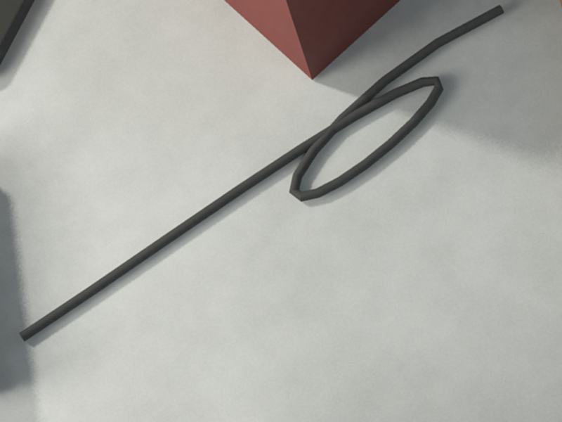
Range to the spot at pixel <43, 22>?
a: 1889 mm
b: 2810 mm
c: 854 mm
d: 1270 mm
c
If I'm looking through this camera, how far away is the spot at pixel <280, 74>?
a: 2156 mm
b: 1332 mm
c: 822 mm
c
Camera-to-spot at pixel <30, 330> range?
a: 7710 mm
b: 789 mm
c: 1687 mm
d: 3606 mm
b
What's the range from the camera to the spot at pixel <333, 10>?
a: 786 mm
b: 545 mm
a
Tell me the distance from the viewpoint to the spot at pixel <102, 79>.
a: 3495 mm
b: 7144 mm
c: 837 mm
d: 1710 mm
c
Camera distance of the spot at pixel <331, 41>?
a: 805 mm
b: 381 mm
a
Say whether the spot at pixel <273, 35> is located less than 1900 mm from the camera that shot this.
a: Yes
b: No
a
